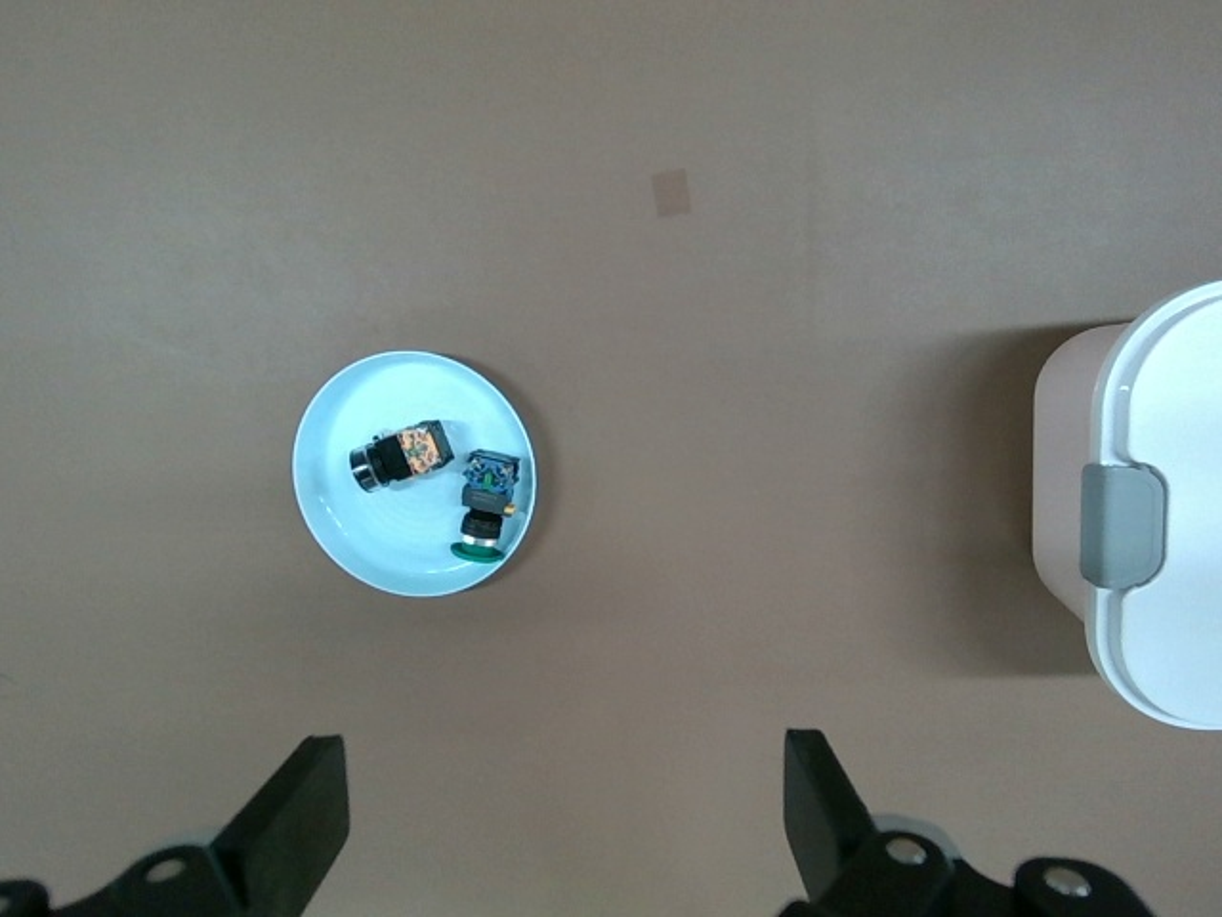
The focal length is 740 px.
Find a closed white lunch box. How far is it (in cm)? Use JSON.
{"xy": [1165, 499], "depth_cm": 37.0}
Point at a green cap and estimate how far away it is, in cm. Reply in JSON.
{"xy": [489, 501], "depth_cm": 53.3}
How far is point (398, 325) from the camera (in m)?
0.55
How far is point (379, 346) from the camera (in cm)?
55.3
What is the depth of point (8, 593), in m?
0.61
